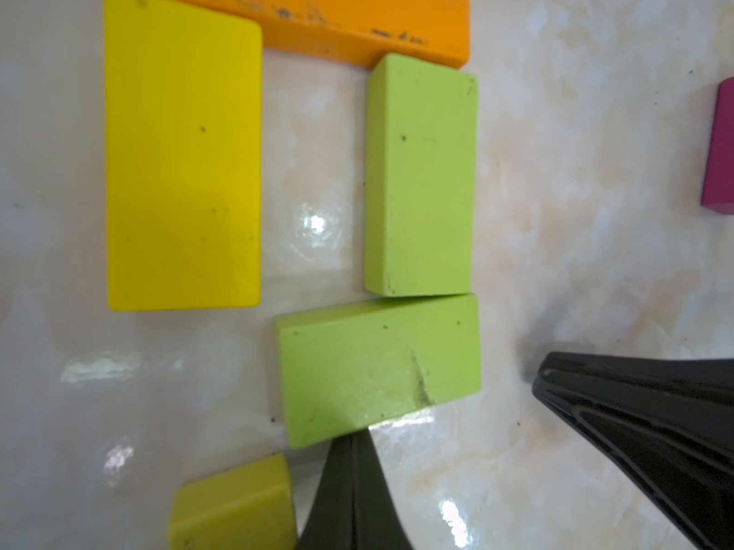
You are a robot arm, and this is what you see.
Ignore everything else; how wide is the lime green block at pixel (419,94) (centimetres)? 3.1
